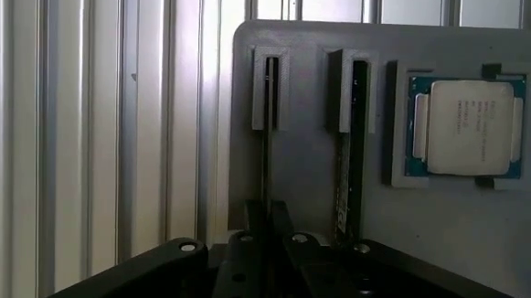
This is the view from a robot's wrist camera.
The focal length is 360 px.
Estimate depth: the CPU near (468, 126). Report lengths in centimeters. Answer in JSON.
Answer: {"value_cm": 15.7}
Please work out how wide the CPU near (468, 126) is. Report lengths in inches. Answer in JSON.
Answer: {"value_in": 2.0}
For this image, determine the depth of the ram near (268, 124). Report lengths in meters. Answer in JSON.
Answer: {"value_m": 0.149}
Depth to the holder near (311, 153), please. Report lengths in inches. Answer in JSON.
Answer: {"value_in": 6.7}
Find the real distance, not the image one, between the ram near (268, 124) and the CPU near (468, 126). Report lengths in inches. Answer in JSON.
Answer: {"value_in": 3.5}
